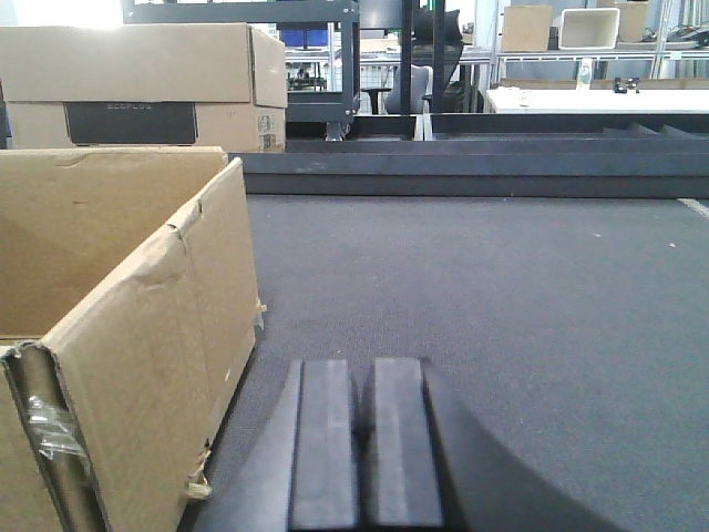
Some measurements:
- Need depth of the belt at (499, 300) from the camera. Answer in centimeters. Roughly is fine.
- 63 centimeters
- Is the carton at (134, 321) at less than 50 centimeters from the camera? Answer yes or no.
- yes
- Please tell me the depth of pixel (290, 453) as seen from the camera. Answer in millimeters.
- 82 millimeters
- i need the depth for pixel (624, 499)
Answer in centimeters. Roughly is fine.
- 38 centimeters
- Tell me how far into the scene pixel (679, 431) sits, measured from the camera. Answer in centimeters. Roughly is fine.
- 43 centimeters
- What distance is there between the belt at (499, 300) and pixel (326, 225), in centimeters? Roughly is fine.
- 32 centimeters
